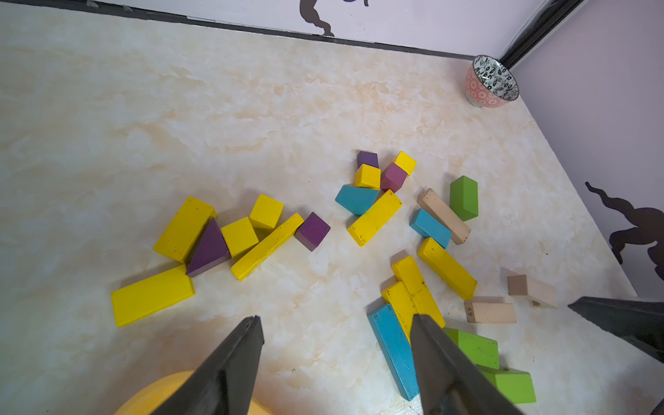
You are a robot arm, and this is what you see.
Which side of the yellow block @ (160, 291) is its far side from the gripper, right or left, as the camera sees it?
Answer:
left
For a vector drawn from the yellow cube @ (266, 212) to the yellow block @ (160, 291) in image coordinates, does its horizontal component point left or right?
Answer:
left
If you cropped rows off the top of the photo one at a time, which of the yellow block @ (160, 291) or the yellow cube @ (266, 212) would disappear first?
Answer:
the yellow cube
